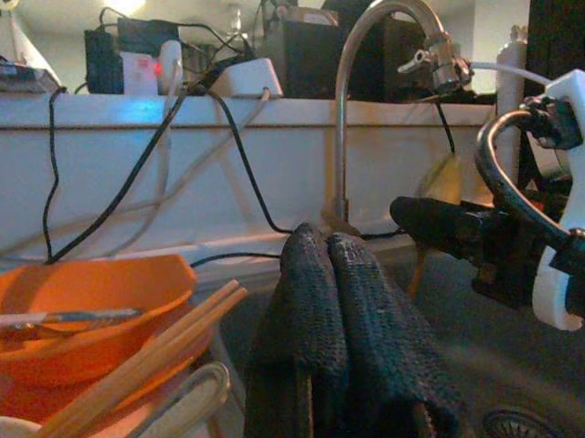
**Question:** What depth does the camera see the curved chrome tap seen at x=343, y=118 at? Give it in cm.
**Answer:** The curved chrome tap seen at x=343, y=118 sits about 51.5 centimetres away.

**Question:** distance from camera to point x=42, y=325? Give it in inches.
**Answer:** 11.5 inches from the camera.

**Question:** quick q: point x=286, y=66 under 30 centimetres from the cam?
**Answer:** no

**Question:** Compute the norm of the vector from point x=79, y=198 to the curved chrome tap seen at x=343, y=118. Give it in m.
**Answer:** 0.346 metres or so.

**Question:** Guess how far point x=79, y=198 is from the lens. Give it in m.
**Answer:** I'd say 0.418 metres.

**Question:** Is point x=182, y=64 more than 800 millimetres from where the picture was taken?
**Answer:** no

